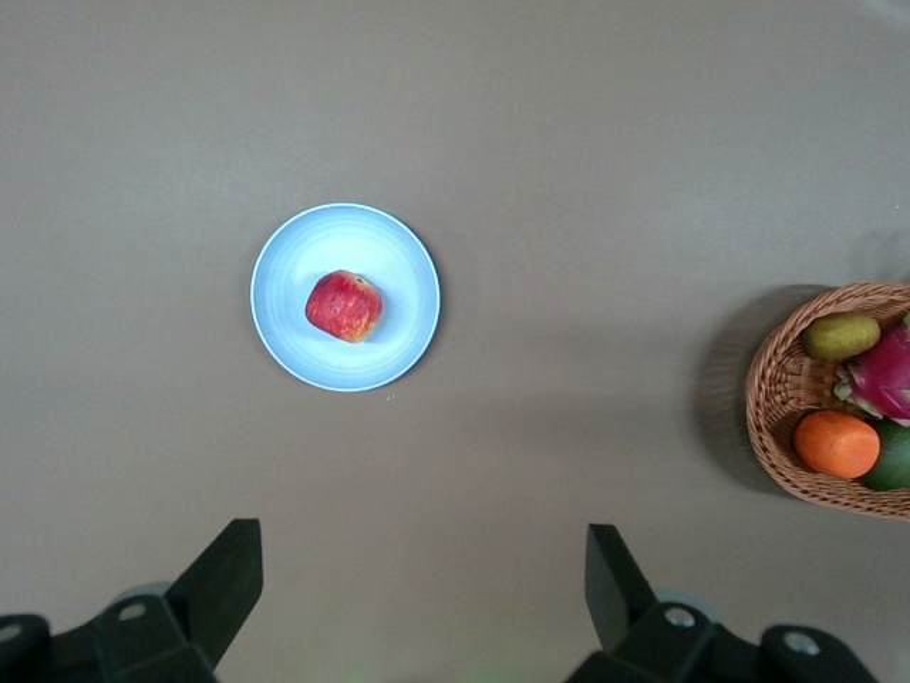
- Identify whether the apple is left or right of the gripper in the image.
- left
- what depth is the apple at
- 534 mm
